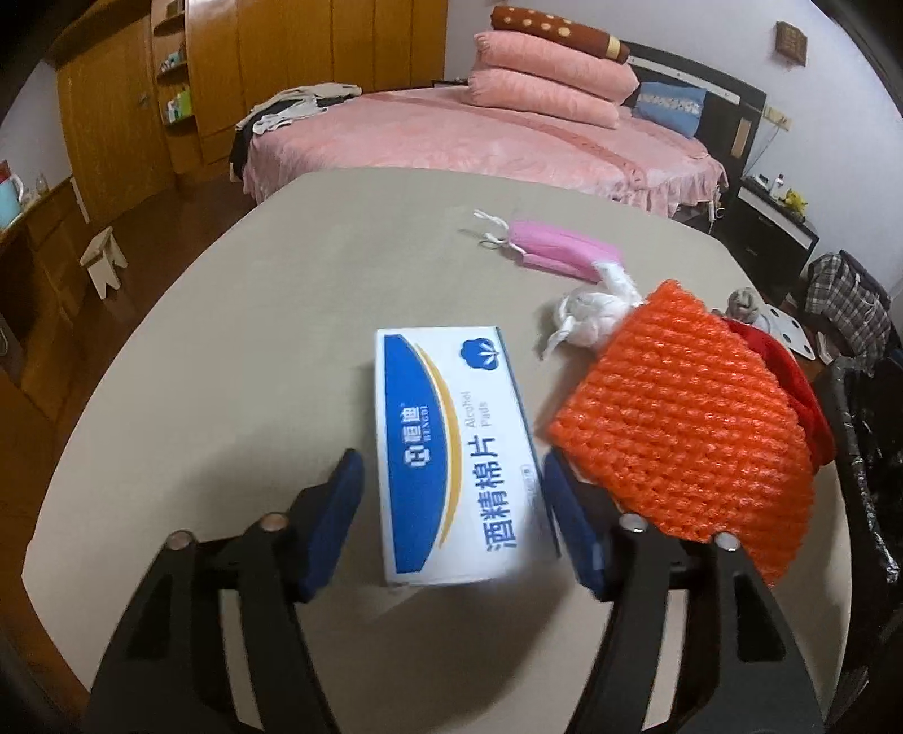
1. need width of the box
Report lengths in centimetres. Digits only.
5.3
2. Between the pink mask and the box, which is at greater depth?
pink mask
